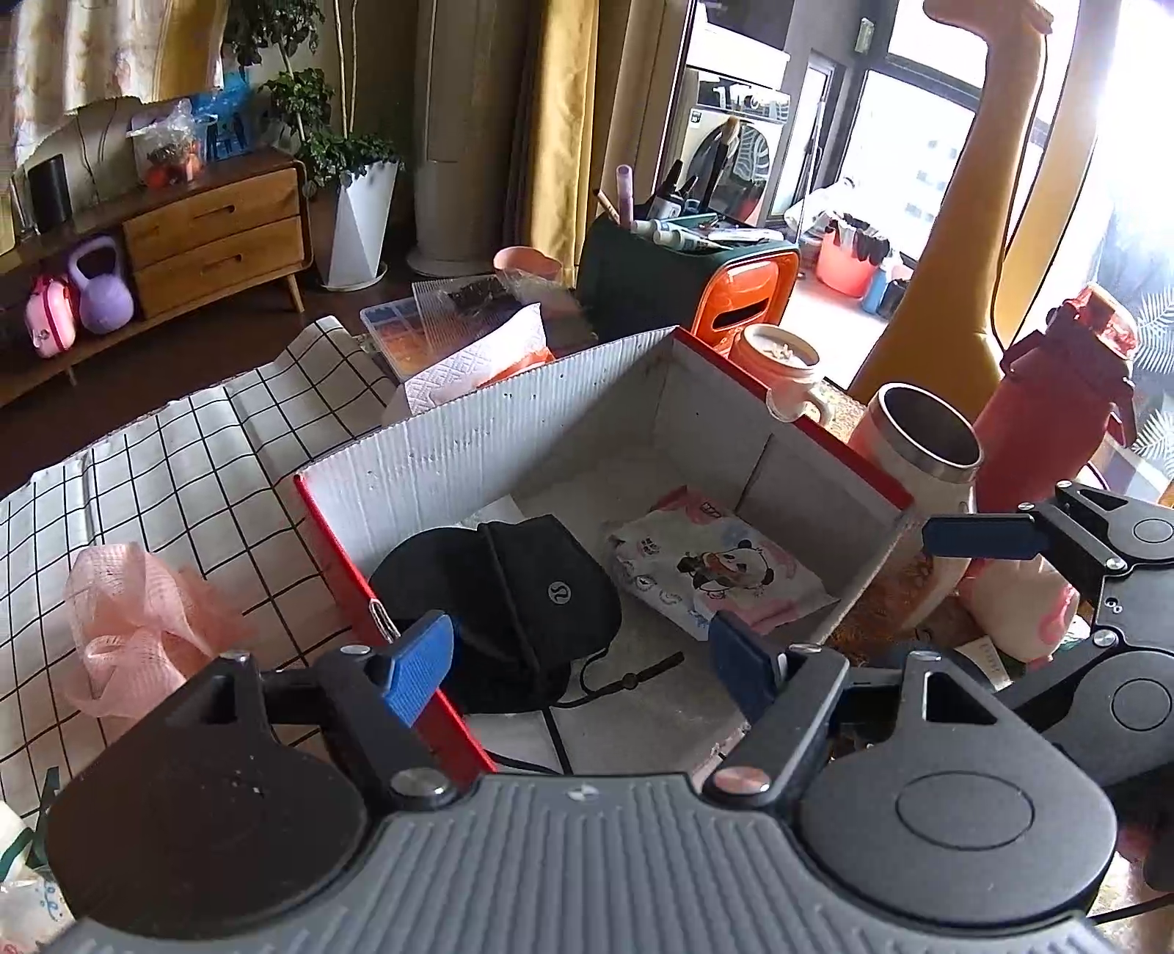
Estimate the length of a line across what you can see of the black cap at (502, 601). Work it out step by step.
True size ≈ 11.5 cm
Edges: (447, 526), (567, 689)
Size in the image = √((567 - 447)² + (689 - 526)²) = 202 px
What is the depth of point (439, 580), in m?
0.279
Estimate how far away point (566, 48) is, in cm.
107.1
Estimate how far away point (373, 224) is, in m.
1.397
